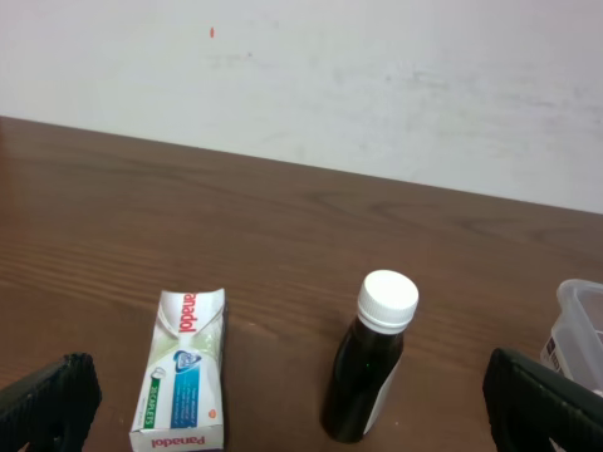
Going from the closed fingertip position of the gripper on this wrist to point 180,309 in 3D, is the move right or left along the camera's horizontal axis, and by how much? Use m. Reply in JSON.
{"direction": "left", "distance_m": 0.083}

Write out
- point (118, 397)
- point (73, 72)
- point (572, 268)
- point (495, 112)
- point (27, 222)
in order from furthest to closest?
point (73, 72) > point (495, 112) > point (572, 268) > point (27, 222) > point (118, 397)

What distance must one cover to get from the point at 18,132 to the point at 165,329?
1.760 feet

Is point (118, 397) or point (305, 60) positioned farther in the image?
point (305, 60)

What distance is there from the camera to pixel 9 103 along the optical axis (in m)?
0.662

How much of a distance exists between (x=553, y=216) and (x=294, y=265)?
0.413 m

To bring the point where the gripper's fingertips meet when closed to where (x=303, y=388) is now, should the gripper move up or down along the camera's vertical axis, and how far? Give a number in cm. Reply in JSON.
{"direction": "down", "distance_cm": 8.2}

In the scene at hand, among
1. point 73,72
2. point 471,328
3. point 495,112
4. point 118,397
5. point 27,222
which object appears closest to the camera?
point 118,397

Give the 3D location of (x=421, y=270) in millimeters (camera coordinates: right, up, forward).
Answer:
(126, -47, 438)

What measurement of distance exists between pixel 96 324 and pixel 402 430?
240 mm

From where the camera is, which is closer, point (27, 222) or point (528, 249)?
point (27, 222)

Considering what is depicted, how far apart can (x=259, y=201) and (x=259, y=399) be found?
0.288 meters

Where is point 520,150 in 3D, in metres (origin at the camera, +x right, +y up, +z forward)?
(0.307, 0.106, 0.584)

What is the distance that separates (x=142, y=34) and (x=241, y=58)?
0.496ft

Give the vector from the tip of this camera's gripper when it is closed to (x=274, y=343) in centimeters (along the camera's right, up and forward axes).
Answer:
(-1.6, -5.9, 22.8)

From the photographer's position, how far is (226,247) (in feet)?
1.394

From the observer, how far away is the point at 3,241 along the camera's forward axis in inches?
15.21

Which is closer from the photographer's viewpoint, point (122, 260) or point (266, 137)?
point (122, 260)

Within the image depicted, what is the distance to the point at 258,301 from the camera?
1.185 ft

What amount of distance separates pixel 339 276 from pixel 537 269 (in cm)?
23.4

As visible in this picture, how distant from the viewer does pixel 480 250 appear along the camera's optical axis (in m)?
0.491

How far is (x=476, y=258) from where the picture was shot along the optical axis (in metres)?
0.473

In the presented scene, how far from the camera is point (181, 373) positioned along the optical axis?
0.248 metres

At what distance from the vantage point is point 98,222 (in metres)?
0.435

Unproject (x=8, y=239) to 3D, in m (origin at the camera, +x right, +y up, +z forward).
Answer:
(-0.292, -0.013, 0.389)

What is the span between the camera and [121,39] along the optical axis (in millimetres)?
588

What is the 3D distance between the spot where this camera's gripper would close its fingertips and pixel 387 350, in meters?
0.141
